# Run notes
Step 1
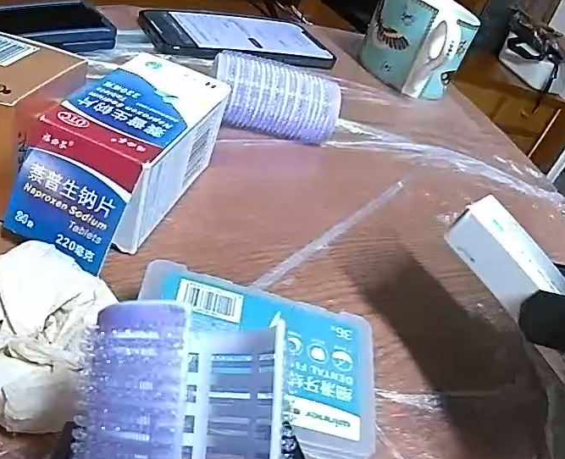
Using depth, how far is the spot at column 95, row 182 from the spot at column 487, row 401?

~18.5 centimeters

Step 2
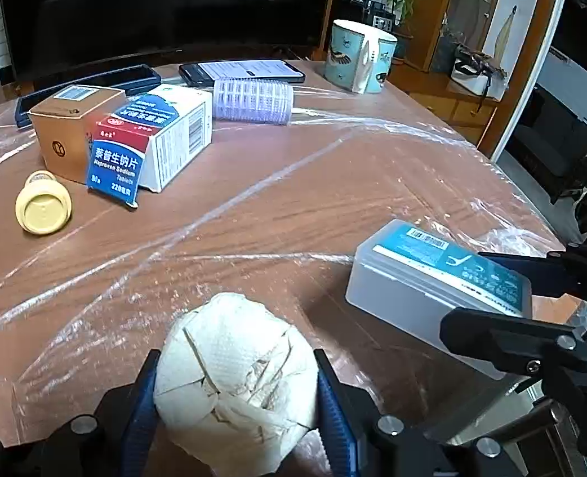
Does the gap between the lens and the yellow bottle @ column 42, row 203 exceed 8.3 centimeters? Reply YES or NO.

YES

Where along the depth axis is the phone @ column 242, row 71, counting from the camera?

~37.9 centimeters

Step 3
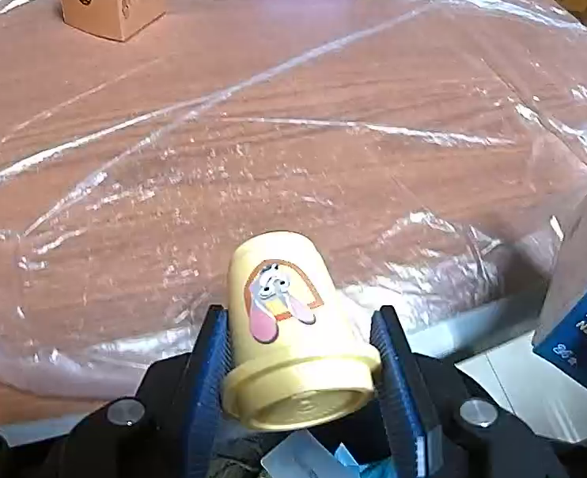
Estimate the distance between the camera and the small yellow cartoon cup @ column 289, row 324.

~10.1 centimeters

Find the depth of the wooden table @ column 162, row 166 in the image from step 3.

~21.9 centimeters

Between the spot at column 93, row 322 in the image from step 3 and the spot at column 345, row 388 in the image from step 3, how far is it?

~11.5 centimeters

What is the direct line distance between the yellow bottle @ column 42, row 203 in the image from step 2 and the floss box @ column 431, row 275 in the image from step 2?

~20.7 centimeters

